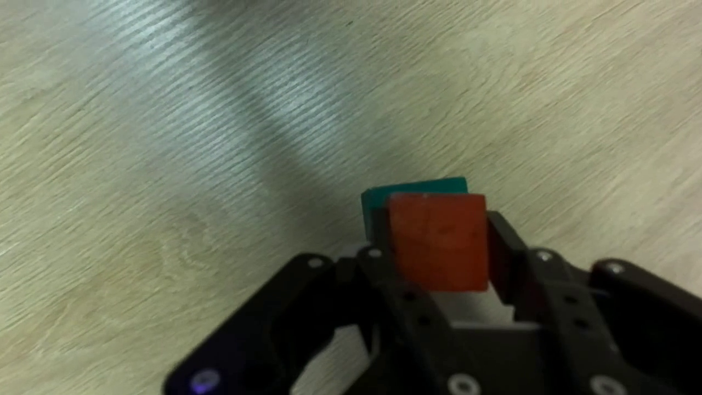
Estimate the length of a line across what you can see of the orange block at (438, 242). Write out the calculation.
Real size ≈ 3.7 cm
Edge pixels: (438, 194), (438, 291)
Size in pixels = 291 − 194 = 97 px
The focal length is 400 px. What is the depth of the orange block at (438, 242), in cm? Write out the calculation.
Depth = focal length × real size / size in pixels = 400 × 3.7 / 97 = 15.3 cm
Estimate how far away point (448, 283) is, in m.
0.150
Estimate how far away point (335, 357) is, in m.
0.250
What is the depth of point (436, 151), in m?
0.261
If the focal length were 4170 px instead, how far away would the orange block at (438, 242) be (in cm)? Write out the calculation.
Depth = focal length × real size / size in pixels = 4170 × 3.7 / 97 = 159.1 cm
